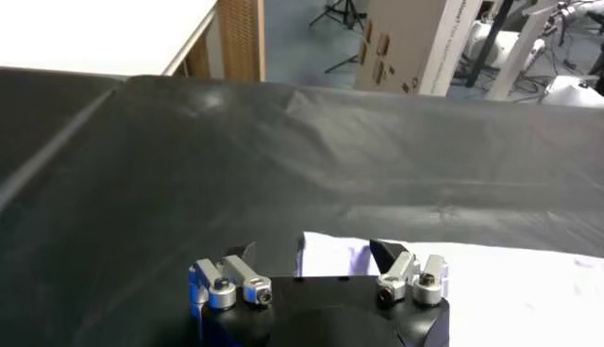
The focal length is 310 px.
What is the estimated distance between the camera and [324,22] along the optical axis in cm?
306.6

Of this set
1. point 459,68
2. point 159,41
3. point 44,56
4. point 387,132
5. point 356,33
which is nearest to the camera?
point 387,132

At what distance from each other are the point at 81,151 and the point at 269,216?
0.197m

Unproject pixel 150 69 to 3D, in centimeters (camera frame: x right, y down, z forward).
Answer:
(-22.1, -15.3, 45.0)

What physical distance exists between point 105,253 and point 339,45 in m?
2.754

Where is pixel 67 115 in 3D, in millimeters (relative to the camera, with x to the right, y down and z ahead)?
(-254, -64, 332)

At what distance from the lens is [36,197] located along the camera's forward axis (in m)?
0.250

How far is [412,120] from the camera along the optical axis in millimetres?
369

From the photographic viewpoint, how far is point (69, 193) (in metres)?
0.254

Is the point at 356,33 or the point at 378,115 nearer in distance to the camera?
the point at 378,115

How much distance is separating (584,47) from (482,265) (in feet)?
12.889

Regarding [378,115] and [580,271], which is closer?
[580,271]

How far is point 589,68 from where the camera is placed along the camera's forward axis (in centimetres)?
260.7

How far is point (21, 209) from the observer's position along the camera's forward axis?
9.47 inches

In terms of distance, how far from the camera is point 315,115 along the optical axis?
36.2cm

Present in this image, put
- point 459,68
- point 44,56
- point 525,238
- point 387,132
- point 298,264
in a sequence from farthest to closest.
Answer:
point 459,68, point 44,56, point 387,132, point 525,238, point 298,264

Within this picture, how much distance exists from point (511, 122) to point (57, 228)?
1.582 ft

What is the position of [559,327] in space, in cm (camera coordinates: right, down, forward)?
(16.7, 9.9, 20.0)

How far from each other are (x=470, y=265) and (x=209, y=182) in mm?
220

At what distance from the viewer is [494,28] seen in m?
1.941

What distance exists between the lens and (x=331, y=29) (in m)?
2.927

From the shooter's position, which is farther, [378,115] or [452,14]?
[452,14]

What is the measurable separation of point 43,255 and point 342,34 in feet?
9.924
